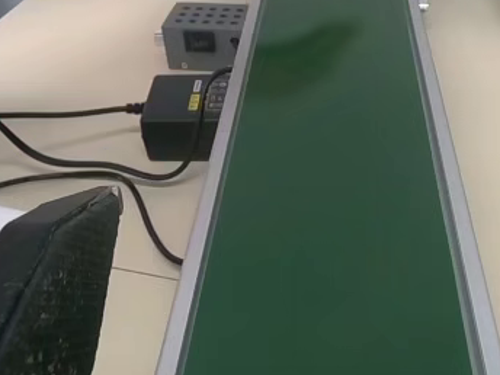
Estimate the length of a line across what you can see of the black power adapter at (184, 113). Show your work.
True span: about 5.6 cm
Edges: (183, 160), (186, 75)
Span in the image = sqrt((186 - 183)^2 + (160 - 75)^2) = 85 px
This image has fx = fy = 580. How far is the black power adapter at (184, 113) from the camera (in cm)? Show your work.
Distance = focal length * true span / span in the image = 580 * 5.6 / 85 = 38.2 cm
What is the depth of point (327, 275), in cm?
19.6
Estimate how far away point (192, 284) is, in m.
0.19
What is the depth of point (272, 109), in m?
0.27
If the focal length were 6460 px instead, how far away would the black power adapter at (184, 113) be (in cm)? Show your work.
Distance = focal length * true span / span in the image = 6460 * 5.6 / 85 = 425.6 cm
